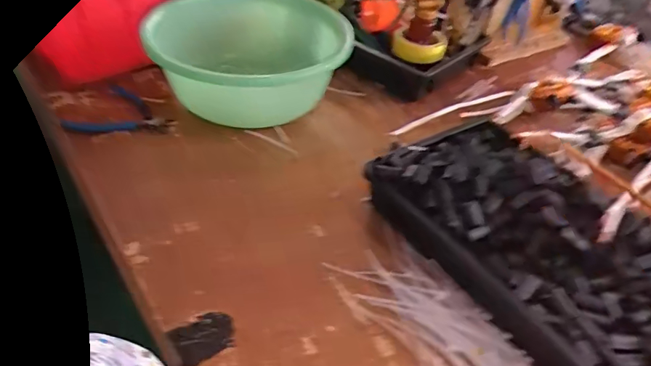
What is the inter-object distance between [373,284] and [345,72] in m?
0.431

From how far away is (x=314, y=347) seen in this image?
0.482m

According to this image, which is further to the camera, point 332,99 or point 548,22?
point 548,22

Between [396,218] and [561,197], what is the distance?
187 millimetres

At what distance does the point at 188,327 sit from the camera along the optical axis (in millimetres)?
476

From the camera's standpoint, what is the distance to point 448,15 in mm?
863

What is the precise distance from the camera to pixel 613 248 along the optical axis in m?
0.530

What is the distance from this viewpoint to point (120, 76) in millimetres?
805

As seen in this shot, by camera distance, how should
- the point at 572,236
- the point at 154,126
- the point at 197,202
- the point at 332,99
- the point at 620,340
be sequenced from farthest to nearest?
the point at 332,99 → the point at 154,126 → the point at 197,202 → the point at 572,236 → the point at 620,340

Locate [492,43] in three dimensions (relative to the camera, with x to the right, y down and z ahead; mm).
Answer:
(319, -268, 924)

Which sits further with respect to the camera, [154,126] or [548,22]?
[548,22]

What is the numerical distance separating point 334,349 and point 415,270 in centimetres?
13.5

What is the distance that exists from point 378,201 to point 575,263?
22.5cm

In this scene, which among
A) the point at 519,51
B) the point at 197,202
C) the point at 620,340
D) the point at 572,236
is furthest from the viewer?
the point at 519,51

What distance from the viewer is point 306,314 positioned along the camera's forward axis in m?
0.506

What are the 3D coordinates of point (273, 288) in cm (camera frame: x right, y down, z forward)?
(-5.7, 11.6, 53.0)

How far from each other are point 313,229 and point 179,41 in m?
0.471

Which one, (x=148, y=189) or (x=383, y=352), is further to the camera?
(x=148, y=189)

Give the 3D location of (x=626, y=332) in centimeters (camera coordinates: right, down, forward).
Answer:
(29.4, 14.6, 47.1)

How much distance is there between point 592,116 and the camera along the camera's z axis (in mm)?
846

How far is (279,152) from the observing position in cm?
71.0

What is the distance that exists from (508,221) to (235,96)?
1.234ft

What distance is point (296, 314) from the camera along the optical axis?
0.506 m
